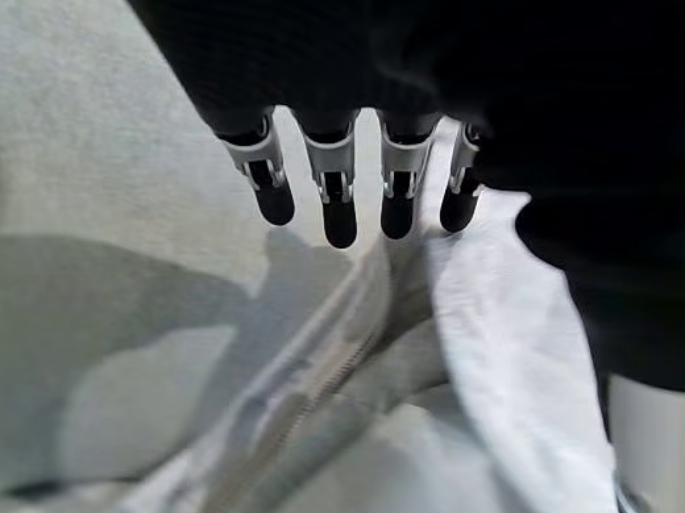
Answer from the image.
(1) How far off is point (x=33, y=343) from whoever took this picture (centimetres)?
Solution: 16.2
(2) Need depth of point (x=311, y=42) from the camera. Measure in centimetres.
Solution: 6.7
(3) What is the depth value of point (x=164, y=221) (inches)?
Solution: 7.4
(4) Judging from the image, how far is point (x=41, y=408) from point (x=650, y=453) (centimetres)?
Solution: 20.1
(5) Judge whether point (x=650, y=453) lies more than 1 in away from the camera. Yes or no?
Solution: Yes.
